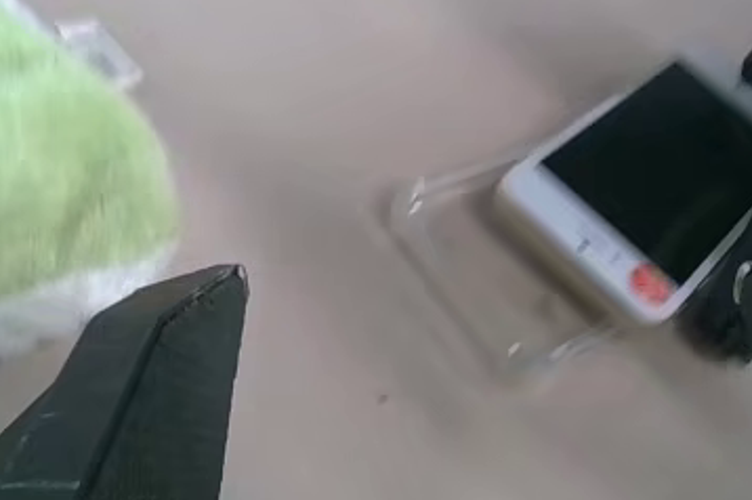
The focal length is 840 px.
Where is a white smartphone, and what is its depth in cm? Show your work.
Position in the image: (637, 198)
Edges: (591, 114), (735, 237)
Size in pixels = sqrt((735 - 591)^2 + (237 - 114)^2) = 189 px
Physical size ≈ 5.4 cm
Distance from the camera = focal length * physical size / size in pixels = 840 * 5.4 / 189 = 24.0 cm
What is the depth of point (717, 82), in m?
0.273
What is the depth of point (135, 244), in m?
0.174
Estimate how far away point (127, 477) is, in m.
0.065
